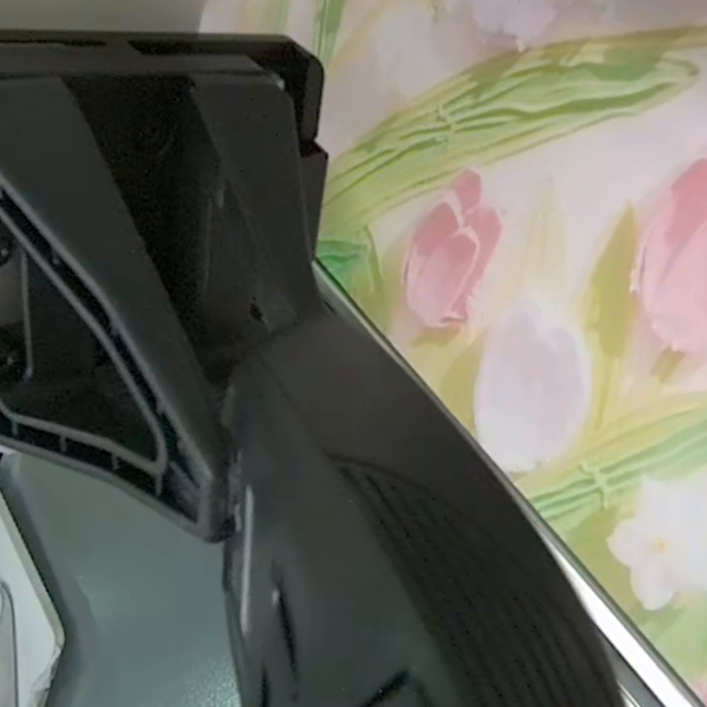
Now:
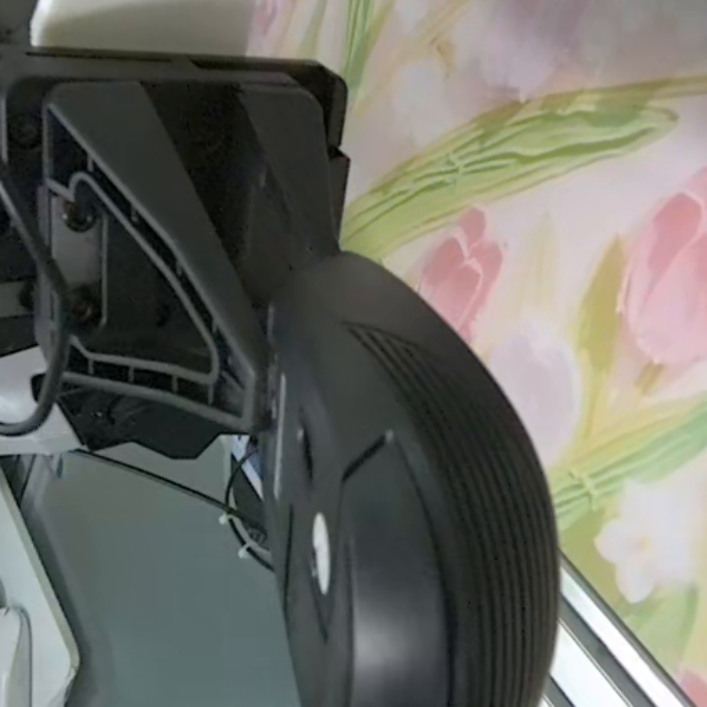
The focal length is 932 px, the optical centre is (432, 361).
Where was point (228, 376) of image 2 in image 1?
[178, 469]
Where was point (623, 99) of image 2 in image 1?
[636, 49]
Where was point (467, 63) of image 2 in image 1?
[458, 5]
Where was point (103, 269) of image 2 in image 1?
[24, 309]
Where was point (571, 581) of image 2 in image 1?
[582, 583]
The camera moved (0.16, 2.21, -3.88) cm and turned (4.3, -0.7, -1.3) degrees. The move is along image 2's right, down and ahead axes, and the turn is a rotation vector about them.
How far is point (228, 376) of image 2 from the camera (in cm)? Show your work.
Same point in image 1: (178, 469)
Lens distortion: small, but non-square pixels can throw off triangulation
Depth by eye ≈ 17.8 cm
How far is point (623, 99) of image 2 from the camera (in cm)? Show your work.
Same point in image 1: (636, 49)
Lens distortion: small, but non-square pixels can throw off triangulation
Depth by eye ≈ 38.9 cm
